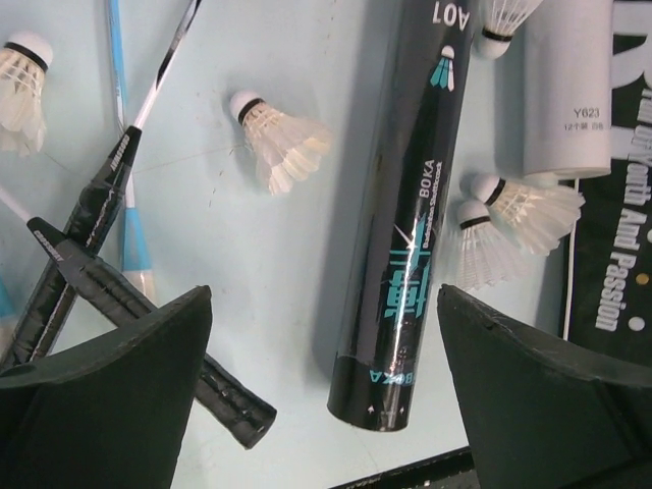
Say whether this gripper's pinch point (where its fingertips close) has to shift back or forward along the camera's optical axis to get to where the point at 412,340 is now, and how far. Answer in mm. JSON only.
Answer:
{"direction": "forward", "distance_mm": 144}

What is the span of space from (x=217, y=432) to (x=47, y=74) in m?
0.31

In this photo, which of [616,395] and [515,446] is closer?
[616,395]

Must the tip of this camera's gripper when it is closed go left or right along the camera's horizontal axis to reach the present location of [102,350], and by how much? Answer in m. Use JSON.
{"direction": "left", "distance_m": 0.048}

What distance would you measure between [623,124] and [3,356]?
0.53 metres

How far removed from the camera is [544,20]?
33.2cm

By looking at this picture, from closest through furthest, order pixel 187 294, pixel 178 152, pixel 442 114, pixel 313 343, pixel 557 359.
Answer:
1. pixel 557 359
2. pixel 187 294
3. pixel 442 114
4. pixel 178 152
5. pixel 313 343

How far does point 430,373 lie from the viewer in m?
0.36

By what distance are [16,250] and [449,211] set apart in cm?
35.5

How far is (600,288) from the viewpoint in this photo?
35.4 cm

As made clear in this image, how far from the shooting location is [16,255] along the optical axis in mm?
301

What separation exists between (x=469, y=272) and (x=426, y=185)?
0.343 feet

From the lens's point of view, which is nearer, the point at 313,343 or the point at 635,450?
the point at 635,450

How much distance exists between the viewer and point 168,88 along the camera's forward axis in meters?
0.32

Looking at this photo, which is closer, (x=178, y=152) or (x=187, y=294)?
(x=187, y=294)

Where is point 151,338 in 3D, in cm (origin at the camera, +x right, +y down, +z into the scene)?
(-4.4, 2.3, 9.8)

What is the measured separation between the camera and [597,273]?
1.164ft

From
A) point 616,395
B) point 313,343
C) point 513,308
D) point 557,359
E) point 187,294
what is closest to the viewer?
point 616,395

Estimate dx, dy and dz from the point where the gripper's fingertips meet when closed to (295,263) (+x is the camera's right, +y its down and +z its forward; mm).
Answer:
(-27, -4, 190)

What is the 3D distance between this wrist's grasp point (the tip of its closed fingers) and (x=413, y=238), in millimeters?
153

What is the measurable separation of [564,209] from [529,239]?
0.04 metres

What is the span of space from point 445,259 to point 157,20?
0.31 metres

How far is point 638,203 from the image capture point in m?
0.36

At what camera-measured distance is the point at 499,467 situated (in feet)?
0.32

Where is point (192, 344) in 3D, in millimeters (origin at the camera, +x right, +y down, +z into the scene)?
(-44, 31, 126)

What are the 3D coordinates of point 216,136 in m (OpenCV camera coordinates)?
(-0.092, -0.091, 0.324)

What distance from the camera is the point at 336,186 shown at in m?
0.34
